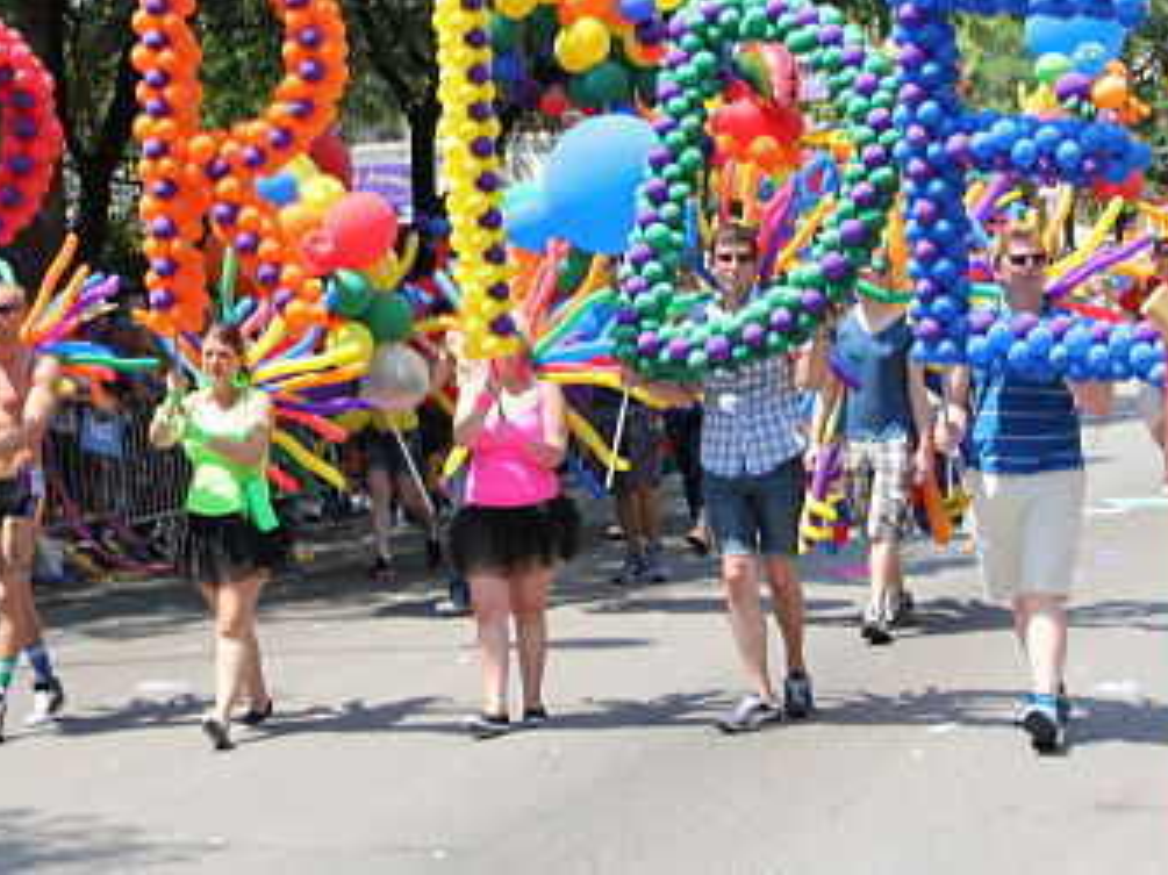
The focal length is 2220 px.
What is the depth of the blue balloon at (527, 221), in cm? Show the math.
Edge pixels: (519, 181), (532, 252)
Real size ≈ 34.3 cm
Size in the image = √((532 − 519)² + (252 − 181)²) = 72 px
Depth = focal length × real size ÷ size in the image = 2220 × 34.3 ÷ 72 = 1057.6 cm
